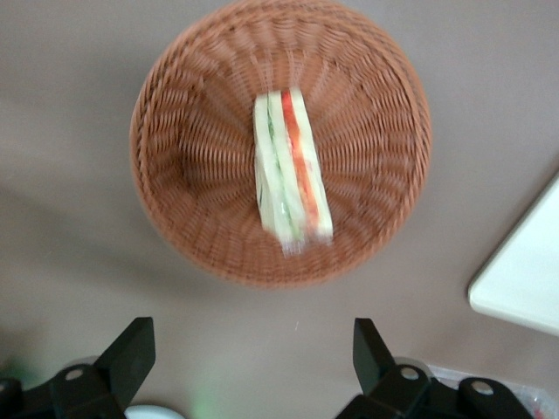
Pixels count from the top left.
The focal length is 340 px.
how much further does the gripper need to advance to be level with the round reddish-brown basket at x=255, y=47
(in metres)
0.196 m.

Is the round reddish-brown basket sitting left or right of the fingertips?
Left.

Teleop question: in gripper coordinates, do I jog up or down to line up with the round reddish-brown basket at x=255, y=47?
Up.

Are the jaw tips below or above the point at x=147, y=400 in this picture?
Above.

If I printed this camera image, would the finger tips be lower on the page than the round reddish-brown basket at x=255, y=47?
Yes.

